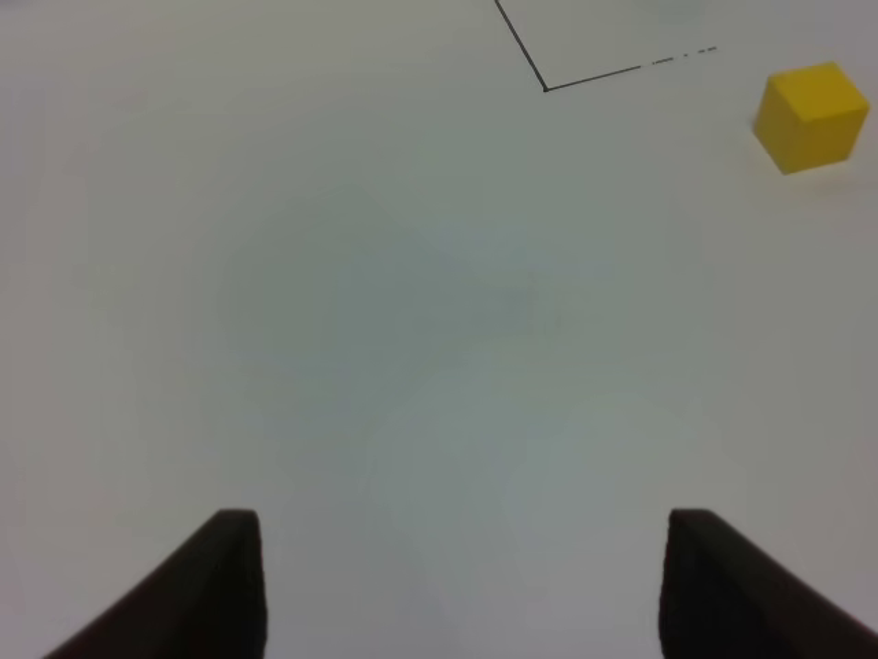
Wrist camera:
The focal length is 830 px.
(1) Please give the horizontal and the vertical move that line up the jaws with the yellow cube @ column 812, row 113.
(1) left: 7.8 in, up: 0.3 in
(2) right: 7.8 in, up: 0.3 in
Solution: (2)
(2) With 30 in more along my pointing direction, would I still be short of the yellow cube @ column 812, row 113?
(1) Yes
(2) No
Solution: (2)
